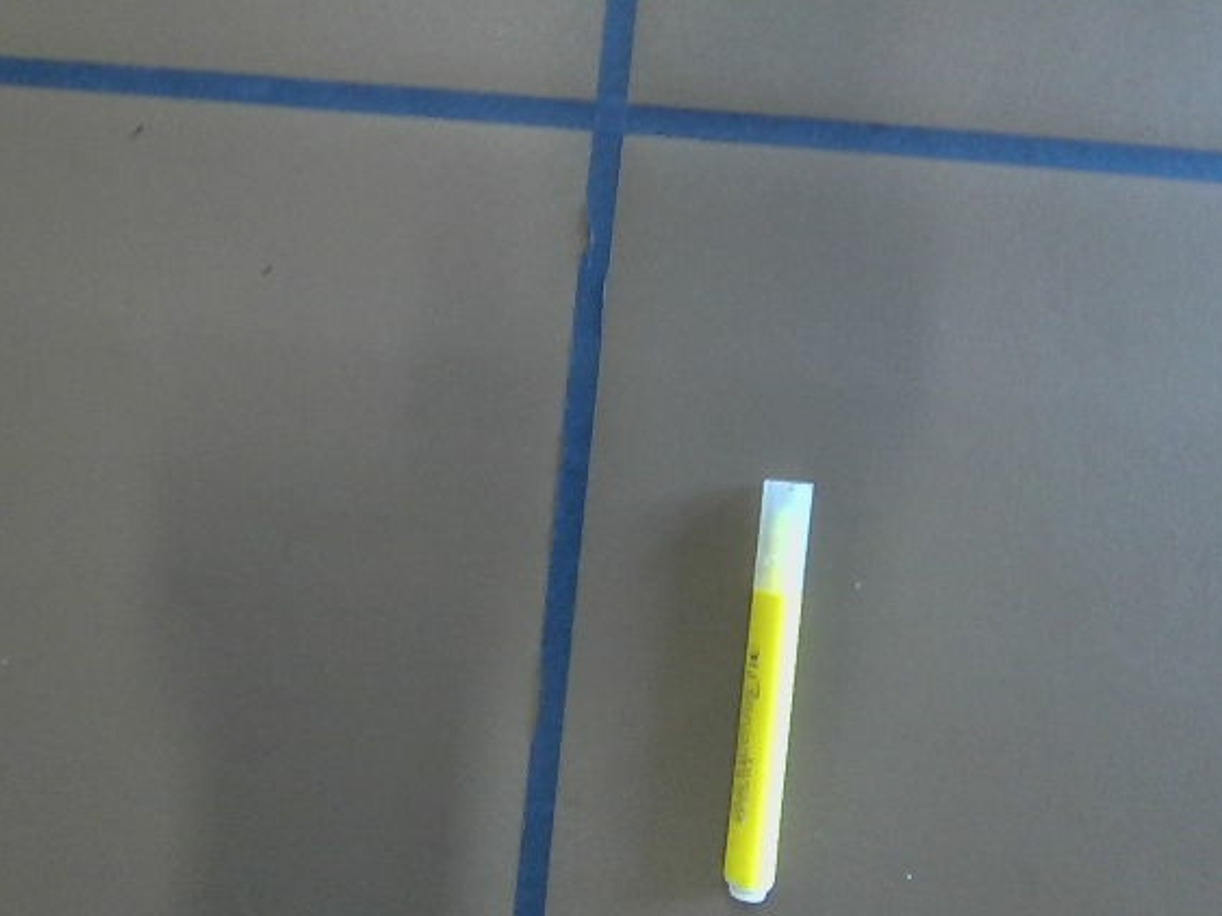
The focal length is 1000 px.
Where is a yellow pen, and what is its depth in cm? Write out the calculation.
Pixel: (760, 691)
Edges: (746, 904), (788, 480)
Size in the image = √((788 − 746)² + (904 − 480)²) = 426 px
Physical size ≈ 13.4 cm
Depth = focal length × physical size ÷ size in the image = 1000 × 13.4 ÷ 426 = 31.5 cm
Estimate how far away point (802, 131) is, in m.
0.330
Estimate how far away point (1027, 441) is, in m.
0.325
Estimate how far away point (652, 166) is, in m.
0.332
